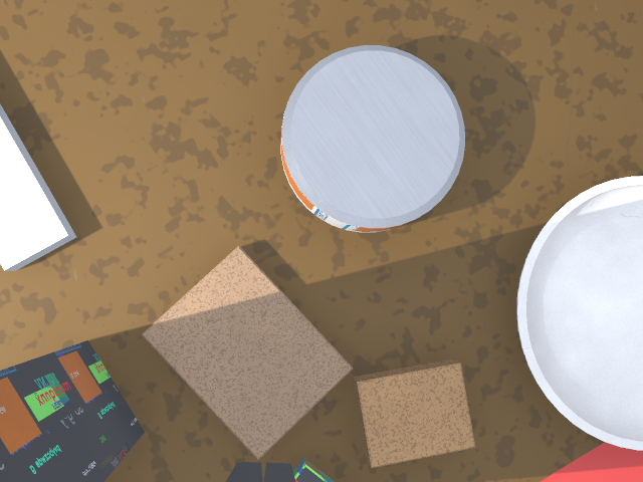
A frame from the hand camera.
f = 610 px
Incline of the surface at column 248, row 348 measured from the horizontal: 0°
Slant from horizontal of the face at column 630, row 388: 0°
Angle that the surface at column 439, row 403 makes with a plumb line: 90°
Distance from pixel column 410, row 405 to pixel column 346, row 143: 12.6 cm
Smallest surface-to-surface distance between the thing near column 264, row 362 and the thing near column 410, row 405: 0.5 cm
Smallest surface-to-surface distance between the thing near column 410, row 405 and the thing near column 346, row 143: 6.9 cm
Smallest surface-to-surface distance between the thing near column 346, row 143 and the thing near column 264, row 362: 3.7 cm
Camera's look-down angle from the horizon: 84°
